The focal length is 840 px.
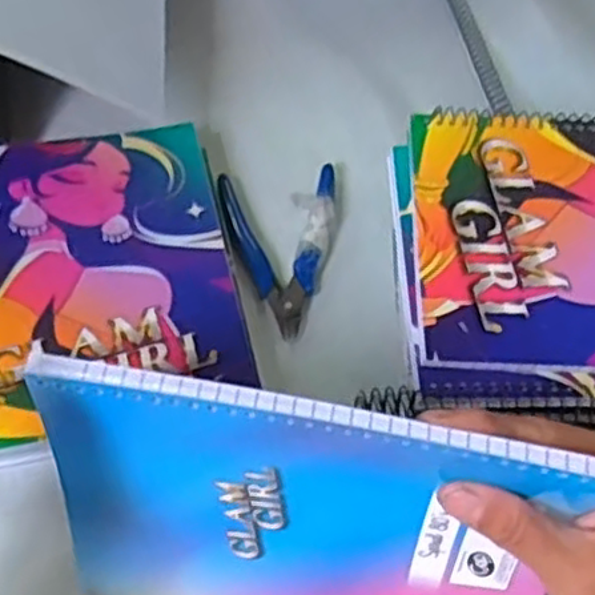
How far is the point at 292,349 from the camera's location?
451 millimetres

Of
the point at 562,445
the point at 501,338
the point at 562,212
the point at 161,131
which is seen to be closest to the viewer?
the point at 562,445

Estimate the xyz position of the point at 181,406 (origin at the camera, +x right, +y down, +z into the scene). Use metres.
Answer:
(-0.038, 0.036, 0.273)

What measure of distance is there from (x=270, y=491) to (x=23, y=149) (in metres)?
0.29

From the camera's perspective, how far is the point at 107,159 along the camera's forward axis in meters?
0.50

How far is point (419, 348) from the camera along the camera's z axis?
0.35 metres

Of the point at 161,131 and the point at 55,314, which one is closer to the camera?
the point at 55,314

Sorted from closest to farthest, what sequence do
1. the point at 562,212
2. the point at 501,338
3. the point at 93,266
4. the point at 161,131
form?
the point at 501,338, the point at 562,212, the point at 93,266, the point at 161,131

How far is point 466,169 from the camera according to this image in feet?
1.35

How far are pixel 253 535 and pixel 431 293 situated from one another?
0.424 ft

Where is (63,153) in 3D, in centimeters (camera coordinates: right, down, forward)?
(-13.7, -8.3, 50.4)

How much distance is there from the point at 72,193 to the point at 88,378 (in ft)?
0.76

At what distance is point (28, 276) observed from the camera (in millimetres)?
445

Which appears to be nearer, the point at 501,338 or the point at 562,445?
the point at 562,445

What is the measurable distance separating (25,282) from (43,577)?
15.3 centimetres

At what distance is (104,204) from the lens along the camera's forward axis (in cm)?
47.7

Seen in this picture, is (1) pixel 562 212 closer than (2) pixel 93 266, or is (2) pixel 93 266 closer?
(1) pixel 562 212

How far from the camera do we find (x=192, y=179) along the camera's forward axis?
1.609 feet

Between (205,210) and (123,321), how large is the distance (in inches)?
3.35

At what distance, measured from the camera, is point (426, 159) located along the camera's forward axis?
0.41 meters

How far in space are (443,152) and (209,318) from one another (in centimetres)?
14.3

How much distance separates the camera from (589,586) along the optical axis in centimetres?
27.3

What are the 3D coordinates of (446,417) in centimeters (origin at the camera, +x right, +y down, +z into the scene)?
(4.8, 3.9, 26.8)
